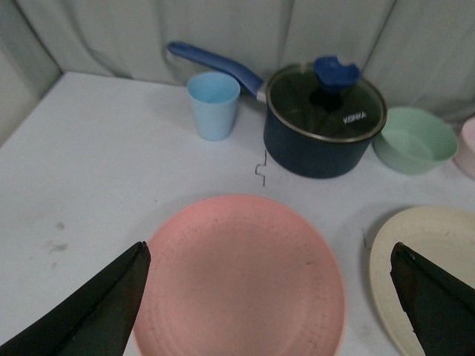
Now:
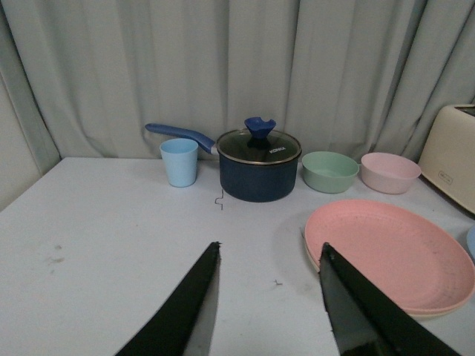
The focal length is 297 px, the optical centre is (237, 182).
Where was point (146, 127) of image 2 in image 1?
[169, 47]
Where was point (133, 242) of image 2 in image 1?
[150, 228]
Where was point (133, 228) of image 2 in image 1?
[150, 205]
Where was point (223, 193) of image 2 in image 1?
[267, 156]
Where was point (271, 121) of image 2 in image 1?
[352, 67]
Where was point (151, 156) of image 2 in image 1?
[174, 83]
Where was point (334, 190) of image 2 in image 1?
[414, 171]
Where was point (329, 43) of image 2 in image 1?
out of view
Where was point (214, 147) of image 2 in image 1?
[261, 93]
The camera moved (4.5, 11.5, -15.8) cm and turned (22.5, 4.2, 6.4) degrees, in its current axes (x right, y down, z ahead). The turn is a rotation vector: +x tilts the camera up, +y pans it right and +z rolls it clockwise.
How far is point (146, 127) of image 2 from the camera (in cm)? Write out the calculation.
In image 1: (169, 47)
Lens distortion: small
Without the rotation = (169, 47) rotated by (-22.5, -4.2, -6.4) degrees = (145, 179)
Parallax in y = 179 - 127 = 52 px
Pixels from centre = 179 - 182 = -3 px
Depth = (focal length * move down - pixels from centre * move ahead) / parallax = (297 * 11.5 - (-3) * (-15.8)) / 52 = (3415.5 - 47.4) / 52 = 3368.1 / 52 = 64.8 cm
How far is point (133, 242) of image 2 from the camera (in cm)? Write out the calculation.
In image 1: (150, 228)
Lens distortion: small
Without the rotation = (150, 228) rotated by (-22.5, -4.2, -6.4) degrees = (123, 379)
Parallax in y = 379 - 242 = 137 px
Pixels from centre = 379 - 182 = 197 px
Depth = (focal length * move down - pixels from centre * move ahead) / parallax = (297 * 11.5 - 197 * (-15.8)) / 137 = (3415.5 - (-3112.6)) / 137 = 6528.1 / 137 = 47.7 cm
